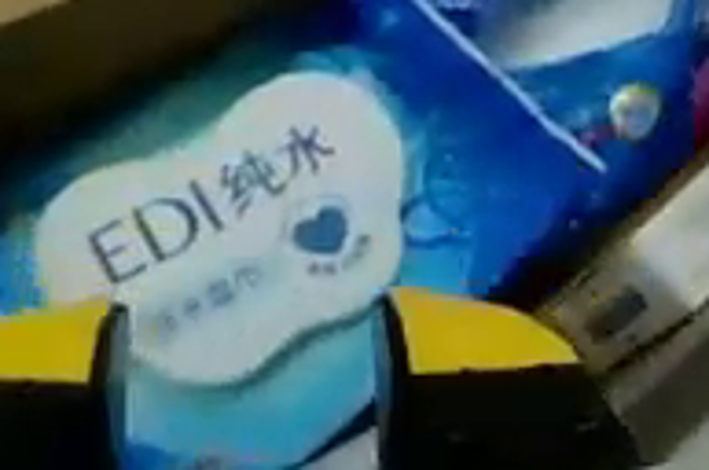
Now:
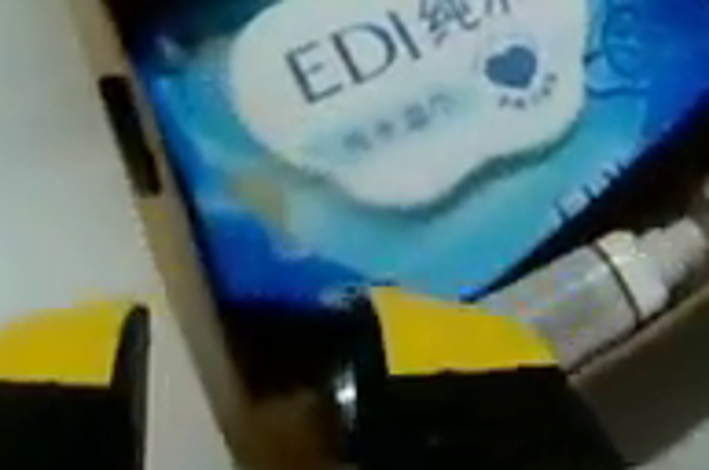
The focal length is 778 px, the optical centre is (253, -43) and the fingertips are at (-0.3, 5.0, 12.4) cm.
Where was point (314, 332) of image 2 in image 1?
out of view
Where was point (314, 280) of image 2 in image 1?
[130, 466]
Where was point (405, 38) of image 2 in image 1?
[207, 209]
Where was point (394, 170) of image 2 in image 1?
[203, 349]
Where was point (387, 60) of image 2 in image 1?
[190, 235]
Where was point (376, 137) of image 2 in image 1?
[182, 316]
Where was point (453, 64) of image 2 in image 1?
[259, 233]
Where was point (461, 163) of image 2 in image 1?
[270, 337]
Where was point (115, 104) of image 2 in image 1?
out of view
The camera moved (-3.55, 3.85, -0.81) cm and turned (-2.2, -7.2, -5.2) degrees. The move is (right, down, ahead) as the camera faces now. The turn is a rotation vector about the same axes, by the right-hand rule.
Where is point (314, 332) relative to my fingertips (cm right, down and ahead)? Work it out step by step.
Match in image 1: out of view, so can't triangulate
Depth ≈ 17.8 cm
Right of the camera ≈ 1.5 cm
Down from the camera ≈ 9.4 cm
Offset = (right, down, depth) - fingertips = (1.5, 9.4, 17.8) - (-0.3, 5.0, 12.4) = (1.8, 4.4, 5.4) cm
Between the fingers? no
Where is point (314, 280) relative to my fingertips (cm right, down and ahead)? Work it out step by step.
Match in image 1: (130, 466)
Lens distortion: too large to triangulate
Depth ≈ 17.4 cm
Right of the camera ≈ 1.4 cm
Down from the camera ≈ 7.7 cm
Offset = (right, down, depth) - fingertips = (1.4, 7.7, 17.4) - (-0.3, 5.0, 12.4) = (1.7, 2.7, 5.0) cm
Between the fingers? no
